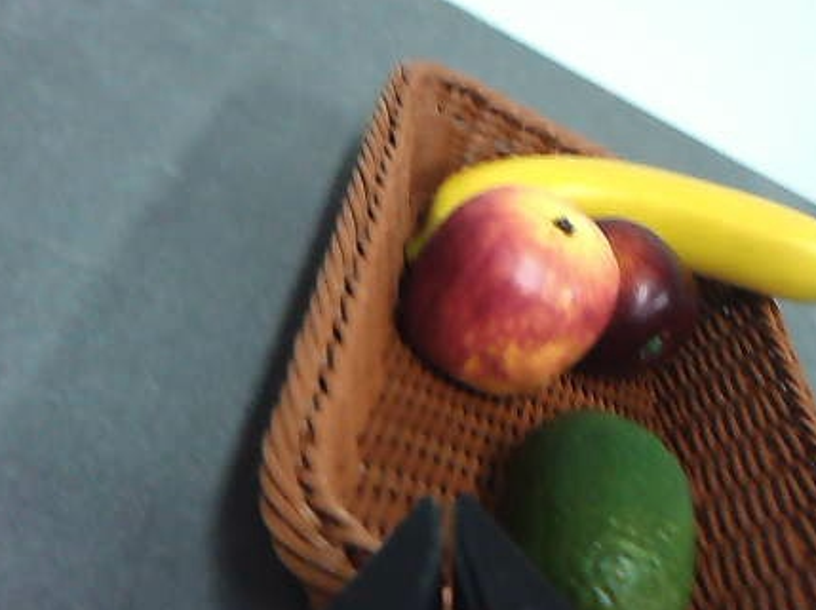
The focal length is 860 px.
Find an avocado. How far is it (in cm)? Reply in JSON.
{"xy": [602, 527], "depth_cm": 23.3}
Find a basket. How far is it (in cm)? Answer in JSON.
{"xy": [324, 430], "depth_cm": 19.2}
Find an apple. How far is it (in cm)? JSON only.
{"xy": [510, 289], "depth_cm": 28.1}
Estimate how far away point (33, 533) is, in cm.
21.1
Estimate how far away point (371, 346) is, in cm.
27.0
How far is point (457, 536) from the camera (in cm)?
11.0
